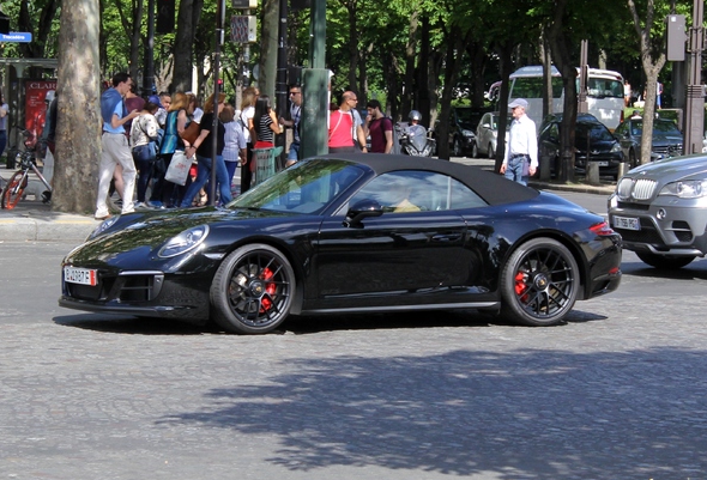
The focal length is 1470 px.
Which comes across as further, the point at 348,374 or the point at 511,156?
the point at 511,156

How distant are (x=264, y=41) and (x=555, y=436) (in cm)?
2300

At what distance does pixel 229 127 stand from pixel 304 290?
32.0 ft

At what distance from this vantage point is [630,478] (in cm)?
615

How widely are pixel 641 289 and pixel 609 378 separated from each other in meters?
5.26

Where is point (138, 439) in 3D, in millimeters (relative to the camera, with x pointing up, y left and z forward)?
(-912, 980, 6706)

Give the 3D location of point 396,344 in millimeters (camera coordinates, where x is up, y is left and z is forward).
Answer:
(-701, -286, 9905)

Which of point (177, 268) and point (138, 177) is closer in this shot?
point (177, 268)

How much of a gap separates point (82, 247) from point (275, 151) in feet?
35.1

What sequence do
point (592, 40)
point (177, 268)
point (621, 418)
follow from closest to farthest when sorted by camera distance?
point (621, 418)
point (177, 268)
point (592, 40)

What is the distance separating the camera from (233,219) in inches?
396

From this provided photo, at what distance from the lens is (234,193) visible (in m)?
24.7

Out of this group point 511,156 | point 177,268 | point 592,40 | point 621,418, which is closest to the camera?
point 621,418

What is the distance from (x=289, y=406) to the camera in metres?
7.58

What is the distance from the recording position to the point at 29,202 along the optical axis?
20.8m

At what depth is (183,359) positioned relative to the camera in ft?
29.4

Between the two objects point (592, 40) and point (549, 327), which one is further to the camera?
point (592, 40)

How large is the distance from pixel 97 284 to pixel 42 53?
37485mm

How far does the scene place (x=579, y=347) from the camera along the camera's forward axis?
9978mm

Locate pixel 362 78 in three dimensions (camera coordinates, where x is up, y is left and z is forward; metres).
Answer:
(7.51, -0.42, 68.40)

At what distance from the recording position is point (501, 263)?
10666 mm

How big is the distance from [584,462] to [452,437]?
0.73 m

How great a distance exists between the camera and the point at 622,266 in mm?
15788
